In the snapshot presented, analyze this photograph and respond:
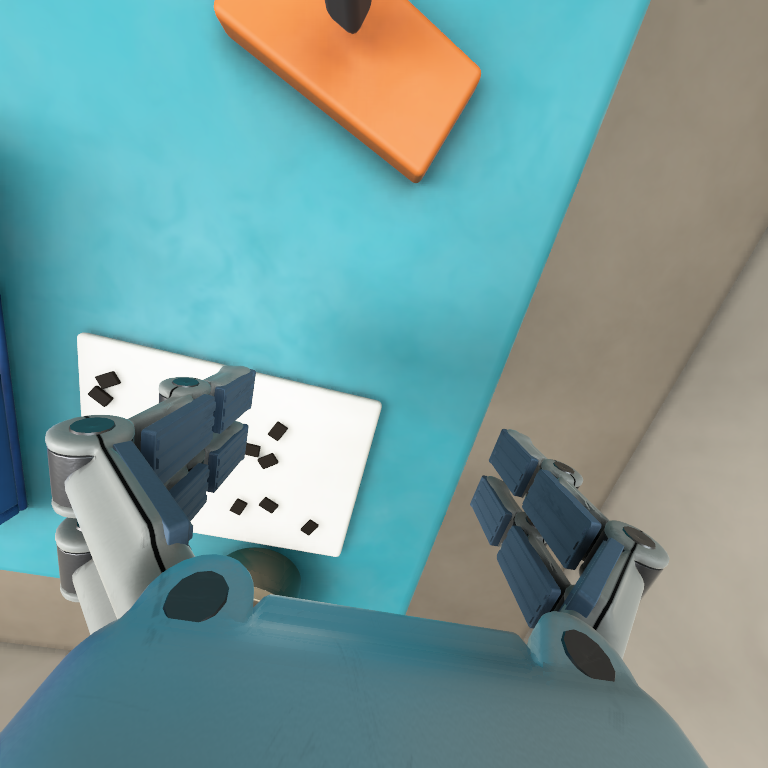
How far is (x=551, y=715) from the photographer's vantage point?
3.8 cm

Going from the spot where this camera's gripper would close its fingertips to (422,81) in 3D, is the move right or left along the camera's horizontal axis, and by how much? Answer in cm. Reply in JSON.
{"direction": "right", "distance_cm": 2.6}

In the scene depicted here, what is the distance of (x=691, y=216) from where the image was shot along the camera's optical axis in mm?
890

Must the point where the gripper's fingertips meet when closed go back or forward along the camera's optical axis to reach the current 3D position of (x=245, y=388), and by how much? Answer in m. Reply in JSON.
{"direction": "back", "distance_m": 0.022}

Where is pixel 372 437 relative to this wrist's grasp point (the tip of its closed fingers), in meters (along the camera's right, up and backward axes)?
(-0.004, -0.014, -0.088)

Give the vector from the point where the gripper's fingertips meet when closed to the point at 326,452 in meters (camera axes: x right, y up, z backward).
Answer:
(-0.041, -0.026, -0.089)

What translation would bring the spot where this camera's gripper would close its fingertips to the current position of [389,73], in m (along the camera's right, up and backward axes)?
(0.009, 0.194, -0.008)

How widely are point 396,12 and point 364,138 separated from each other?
0.174 ft

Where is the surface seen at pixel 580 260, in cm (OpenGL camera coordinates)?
(62.0, 39.0, -92.0)

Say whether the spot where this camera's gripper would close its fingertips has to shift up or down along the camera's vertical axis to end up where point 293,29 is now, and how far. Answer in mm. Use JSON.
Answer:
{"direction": "up", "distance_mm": 209}

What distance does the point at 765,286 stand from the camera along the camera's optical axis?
0.877 meters

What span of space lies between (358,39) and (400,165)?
58 mm

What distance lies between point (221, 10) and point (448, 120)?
12.4cm

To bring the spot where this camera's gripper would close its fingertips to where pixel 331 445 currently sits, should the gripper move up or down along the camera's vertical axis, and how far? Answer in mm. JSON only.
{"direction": "down", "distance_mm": 20}

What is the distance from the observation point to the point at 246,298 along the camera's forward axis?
8.02 inches

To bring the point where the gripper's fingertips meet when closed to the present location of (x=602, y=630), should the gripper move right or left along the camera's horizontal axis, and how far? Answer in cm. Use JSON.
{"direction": "right", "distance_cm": 5.0}

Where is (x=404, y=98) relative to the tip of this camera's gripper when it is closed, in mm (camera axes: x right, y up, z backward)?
(17, 184, -12)

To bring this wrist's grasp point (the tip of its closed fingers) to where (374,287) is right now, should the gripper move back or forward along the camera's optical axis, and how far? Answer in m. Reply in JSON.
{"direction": "forward", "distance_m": 0.058}

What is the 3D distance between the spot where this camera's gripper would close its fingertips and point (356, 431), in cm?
8.5

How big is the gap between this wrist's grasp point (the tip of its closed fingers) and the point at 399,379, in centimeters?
8.8
